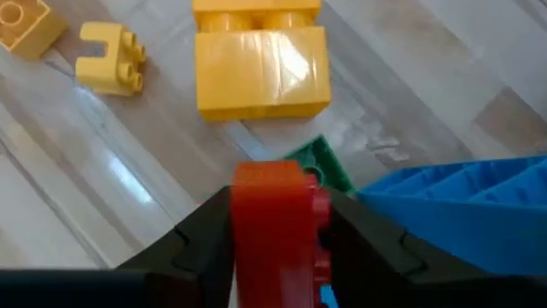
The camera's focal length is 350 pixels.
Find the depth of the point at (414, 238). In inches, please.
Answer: around 2.9 inches
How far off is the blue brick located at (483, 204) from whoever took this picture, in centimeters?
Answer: around 9.4 centimeters
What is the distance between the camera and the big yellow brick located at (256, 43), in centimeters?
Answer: around 16.3 centimeters
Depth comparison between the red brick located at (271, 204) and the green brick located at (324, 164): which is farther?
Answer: the green brick
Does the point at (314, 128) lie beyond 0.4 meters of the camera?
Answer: no
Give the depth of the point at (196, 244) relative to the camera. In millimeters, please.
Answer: around 68 millimeters
